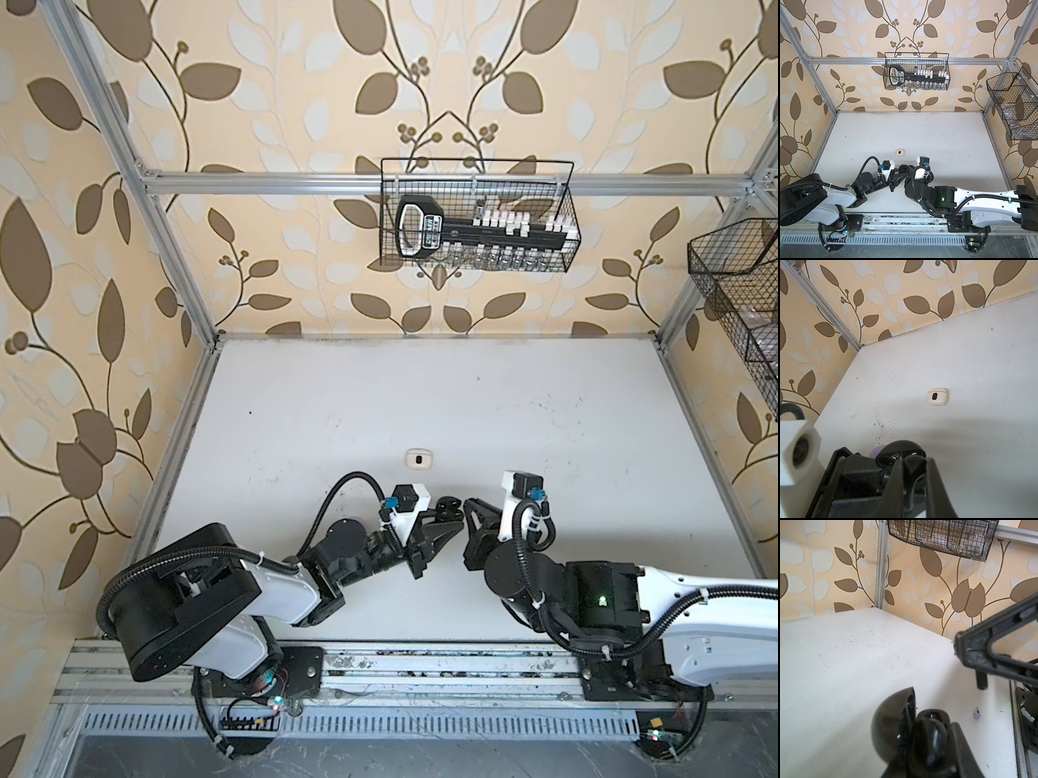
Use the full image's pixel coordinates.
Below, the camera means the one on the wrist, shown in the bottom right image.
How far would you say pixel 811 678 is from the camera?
339 millimetres

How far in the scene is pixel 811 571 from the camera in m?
0.564

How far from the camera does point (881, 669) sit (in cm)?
39.0

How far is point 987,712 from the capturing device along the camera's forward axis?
315 mm

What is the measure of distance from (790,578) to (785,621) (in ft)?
0.423

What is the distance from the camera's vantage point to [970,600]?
60.1 centimetres

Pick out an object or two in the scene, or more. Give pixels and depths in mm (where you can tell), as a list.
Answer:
- black charging case (892, 721)
- lavender earbud (976, 713): 294 mm

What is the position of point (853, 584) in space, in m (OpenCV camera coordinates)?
(-0.243, -0.275, 0.705)

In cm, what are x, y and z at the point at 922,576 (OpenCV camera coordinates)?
(6.9, -32.9, 69.4)

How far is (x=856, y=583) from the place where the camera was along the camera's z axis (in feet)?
2.355

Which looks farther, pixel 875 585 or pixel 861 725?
pixel 875 585

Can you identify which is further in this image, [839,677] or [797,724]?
[839,677]

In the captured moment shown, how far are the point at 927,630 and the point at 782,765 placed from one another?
561mm

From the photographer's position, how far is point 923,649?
0.521 m

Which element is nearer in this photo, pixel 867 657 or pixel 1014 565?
pixel 867 657

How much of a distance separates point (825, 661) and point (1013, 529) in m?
0.681

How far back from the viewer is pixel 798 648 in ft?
1.368

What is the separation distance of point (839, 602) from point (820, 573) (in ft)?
0.397
